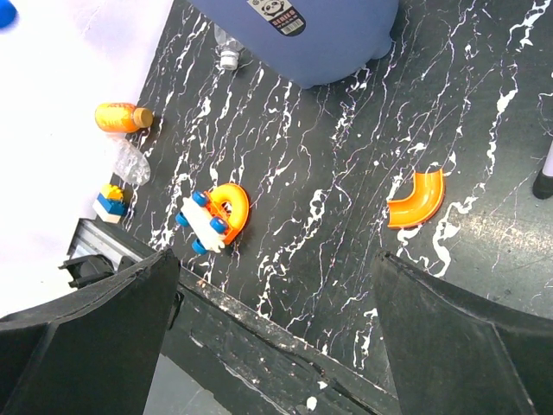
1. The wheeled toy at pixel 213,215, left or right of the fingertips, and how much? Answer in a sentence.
The TCP must translate sideways to align with the wheeled toy at pixel 213,215, by 10.2 cm to the left.
